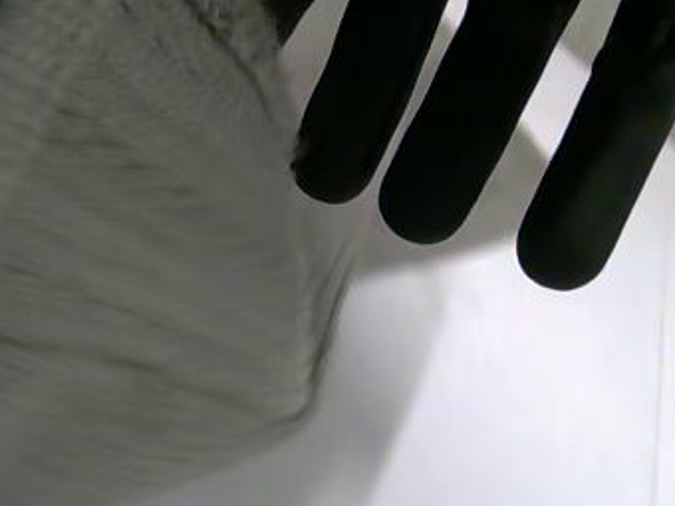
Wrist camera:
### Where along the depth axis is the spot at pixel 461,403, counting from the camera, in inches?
9.3 inches.

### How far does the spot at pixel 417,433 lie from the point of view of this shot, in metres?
0.216 metres.

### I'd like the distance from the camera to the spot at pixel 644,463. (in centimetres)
27.3 centimetres.

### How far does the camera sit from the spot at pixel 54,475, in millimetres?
148 millimetres.

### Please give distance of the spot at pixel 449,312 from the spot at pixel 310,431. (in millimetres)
85 millimetres.

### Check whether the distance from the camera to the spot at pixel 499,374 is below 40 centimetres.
Yes.

